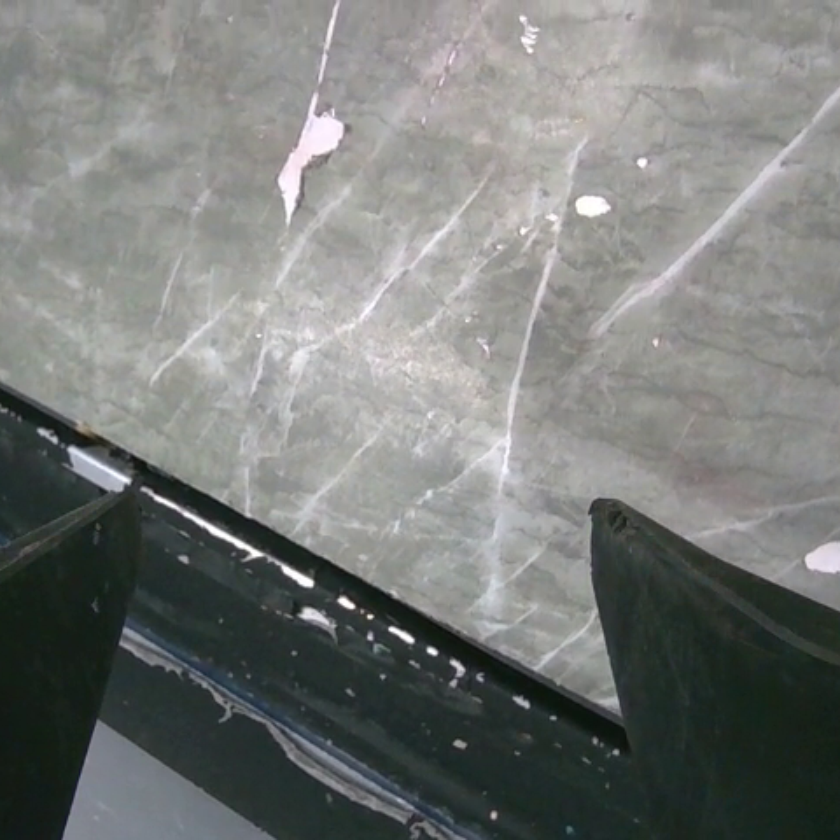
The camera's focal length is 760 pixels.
<question>How much more forward travel do the fingers need to be level with the black rail near [214, 580]? Tell me briefly.</question>
<answer>Roughly 51 mm ahead of the tips.</answer>
